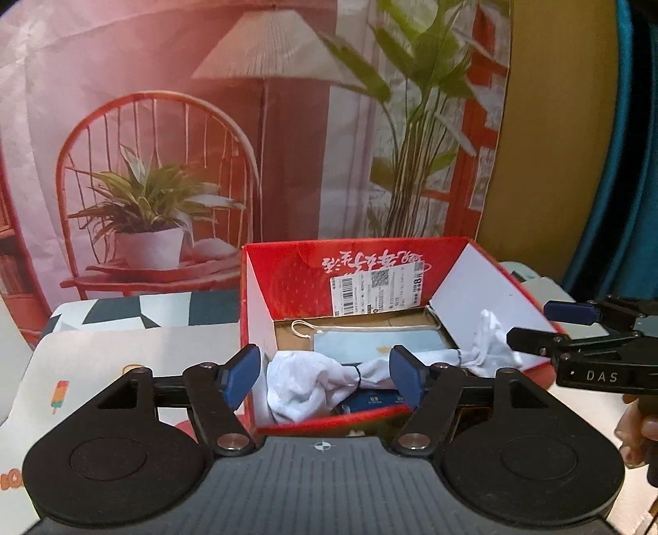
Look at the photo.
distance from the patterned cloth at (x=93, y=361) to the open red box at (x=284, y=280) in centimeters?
27.5 cm.
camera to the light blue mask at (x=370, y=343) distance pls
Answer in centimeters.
35.7 cm.
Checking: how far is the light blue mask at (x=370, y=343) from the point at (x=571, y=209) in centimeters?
62.8 cm.
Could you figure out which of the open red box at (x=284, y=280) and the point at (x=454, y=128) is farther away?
The point at (x=454, y=128).
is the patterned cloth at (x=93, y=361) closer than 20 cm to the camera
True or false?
False.
